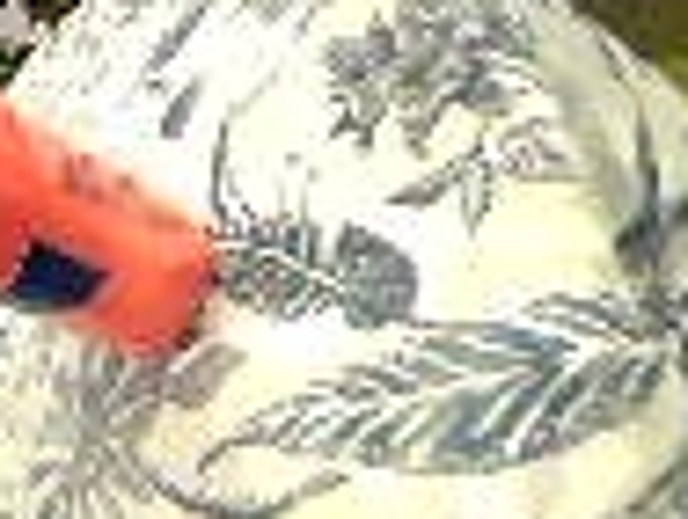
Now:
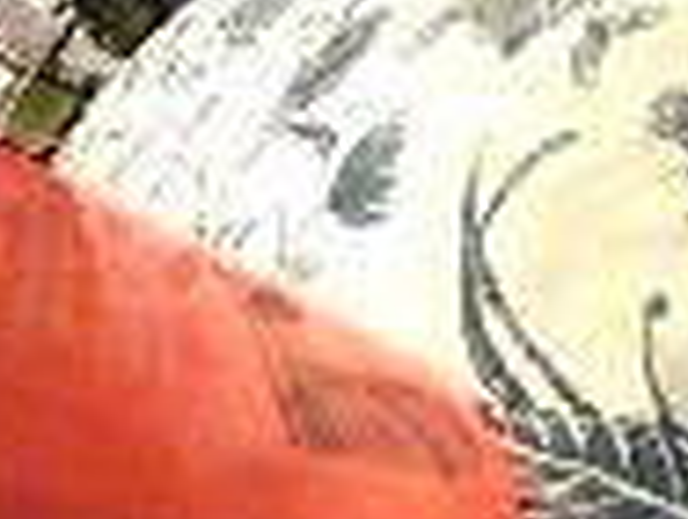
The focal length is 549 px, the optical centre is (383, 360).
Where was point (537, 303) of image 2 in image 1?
[243, 167]
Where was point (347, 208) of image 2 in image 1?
[168, 131]
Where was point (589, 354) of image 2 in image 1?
[259, 188]
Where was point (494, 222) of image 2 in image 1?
[234, 128]
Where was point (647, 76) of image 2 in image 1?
[327, 30]
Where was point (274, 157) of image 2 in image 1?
[135, 103]
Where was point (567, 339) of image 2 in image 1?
[251, 183]
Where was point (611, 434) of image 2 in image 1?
[260, 226]
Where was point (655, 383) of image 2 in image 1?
[283, 196]
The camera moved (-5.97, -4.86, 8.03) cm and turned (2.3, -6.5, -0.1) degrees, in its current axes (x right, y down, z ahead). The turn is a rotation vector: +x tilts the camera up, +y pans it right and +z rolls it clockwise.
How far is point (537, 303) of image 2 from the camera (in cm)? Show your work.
Match in image 1: (243, 167)
Lens distortion: too large to triangulate
Estimated depth ~ 11.1 cm
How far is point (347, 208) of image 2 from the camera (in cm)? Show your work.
Match in image 1: (168, 131)
Lens distortion: too large to triangulate
Estimated depth ~ 16.1 cm
